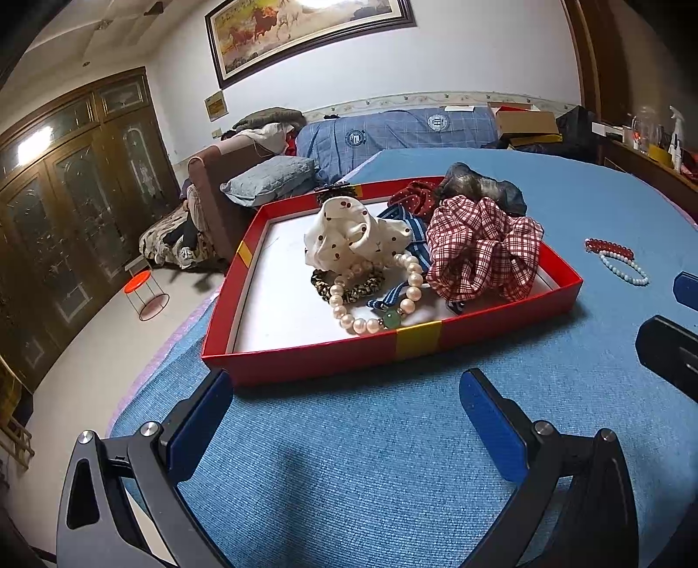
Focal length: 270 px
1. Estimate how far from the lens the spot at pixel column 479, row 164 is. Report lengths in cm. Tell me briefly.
About 49.1 centimetres.
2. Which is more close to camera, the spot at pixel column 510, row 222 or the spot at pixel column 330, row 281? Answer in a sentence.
The nearer one is the spot at pixel column 510, row 222.
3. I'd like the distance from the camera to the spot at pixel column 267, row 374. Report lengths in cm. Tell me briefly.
15.7 centimetres or so.
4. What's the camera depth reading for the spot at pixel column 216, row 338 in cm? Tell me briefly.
Somewhere near 17.8 centimetres.
